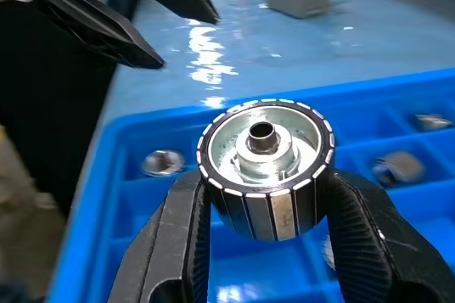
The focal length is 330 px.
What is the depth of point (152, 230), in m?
0.070
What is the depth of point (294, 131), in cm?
10.0
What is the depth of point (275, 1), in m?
0.676
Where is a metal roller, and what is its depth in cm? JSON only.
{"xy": [266, 153], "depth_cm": 8.7}
